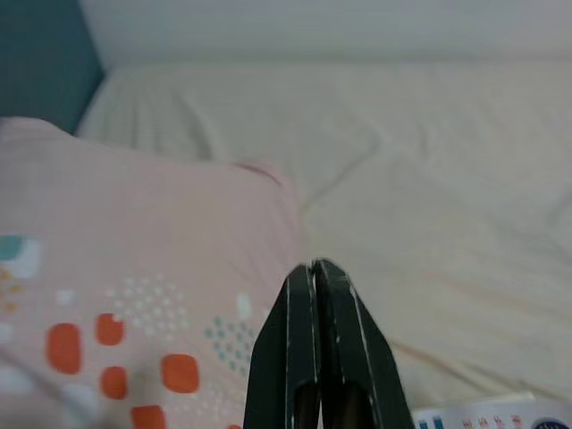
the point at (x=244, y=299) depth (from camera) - 367 millimeters
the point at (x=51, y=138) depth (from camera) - 418 millimeters
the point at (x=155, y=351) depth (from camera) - 291 millimeters
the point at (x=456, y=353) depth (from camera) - 443 millimeters
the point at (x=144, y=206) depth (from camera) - 382 millimeters
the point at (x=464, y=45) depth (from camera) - 881 millimeters
